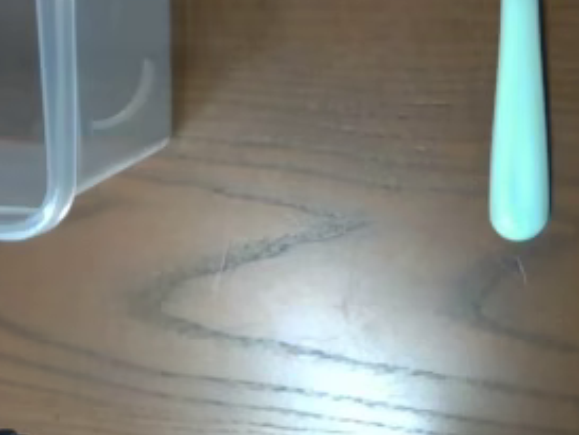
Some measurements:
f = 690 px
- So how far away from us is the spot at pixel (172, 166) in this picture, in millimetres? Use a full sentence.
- In camera coordinates, the spot at pixel (172, 166) has a depth of 292 millimetres.
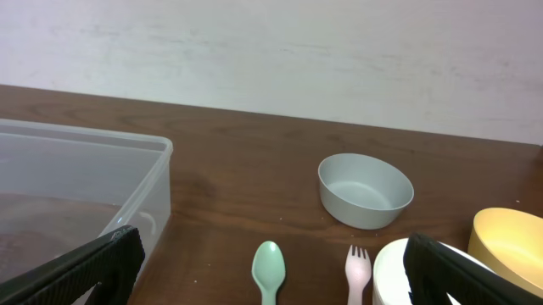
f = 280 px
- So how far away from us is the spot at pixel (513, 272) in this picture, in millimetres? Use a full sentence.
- In camera coordinates, the spot at pixel (513, 272) has a depth of 245 millimetres.
